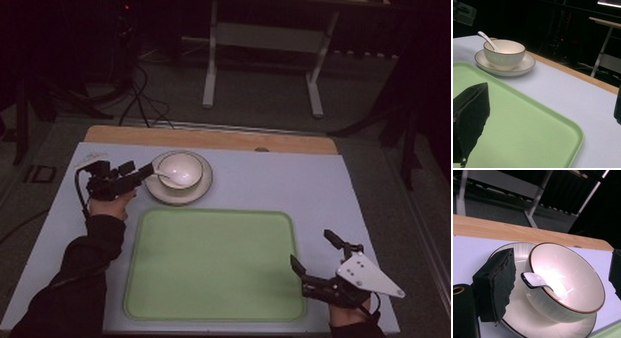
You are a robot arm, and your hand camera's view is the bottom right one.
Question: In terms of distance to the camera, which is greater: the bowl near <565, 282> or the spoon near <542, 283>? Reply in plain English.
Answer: It's the bowl.

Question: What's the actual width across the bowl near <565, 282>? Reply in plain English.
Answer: That'd be about 10.1 cm.

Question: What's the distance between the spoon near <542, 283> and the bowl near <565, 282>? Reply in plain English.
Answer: They're about 10.4 cm apart.

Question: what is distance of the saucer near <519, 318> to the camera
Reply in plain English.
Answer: 18.8 cm, roughly.

